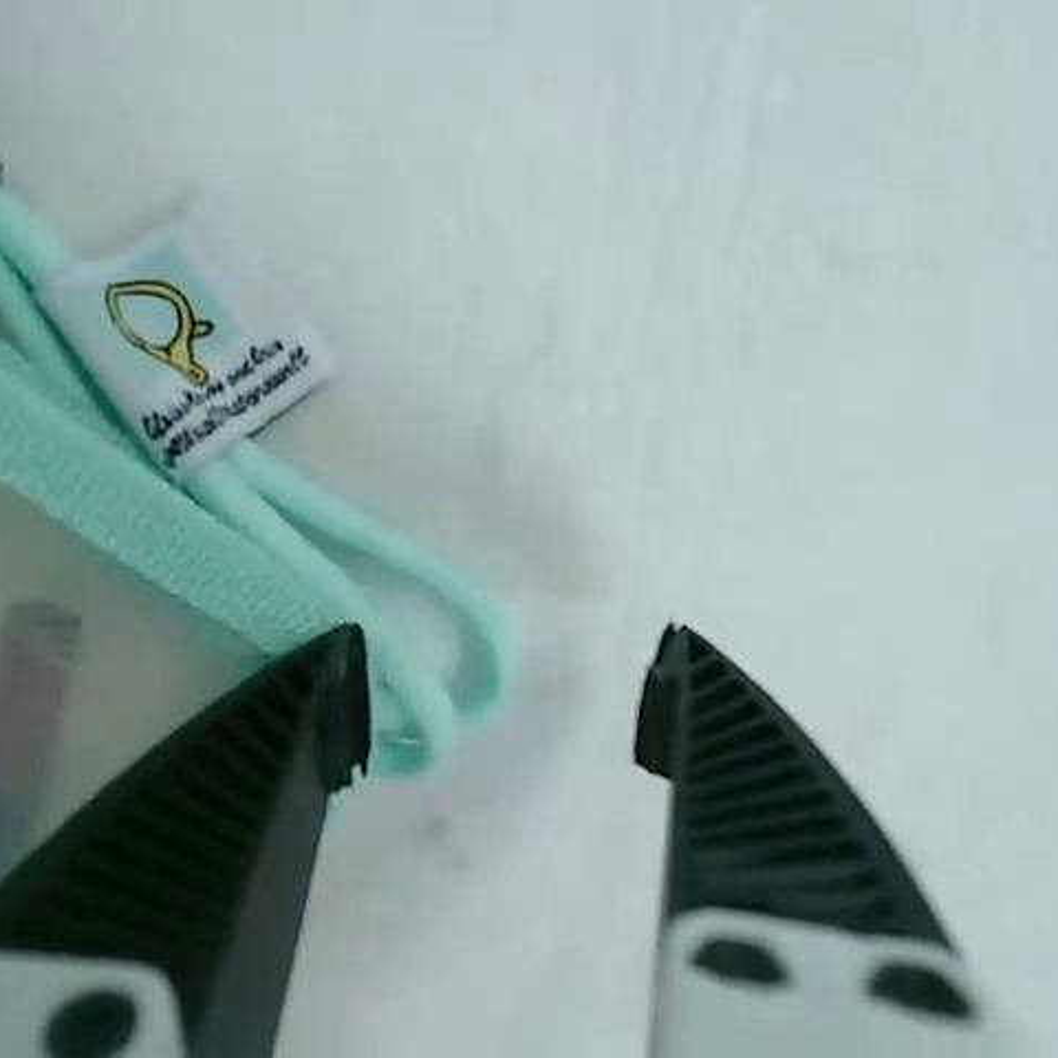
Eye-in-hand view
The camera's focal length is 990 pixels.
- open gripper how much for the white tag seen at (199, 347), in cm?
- Just about 2.7 centimetres.
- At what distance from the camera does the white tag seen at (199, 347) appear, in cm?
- 13.8 centimetres or so.
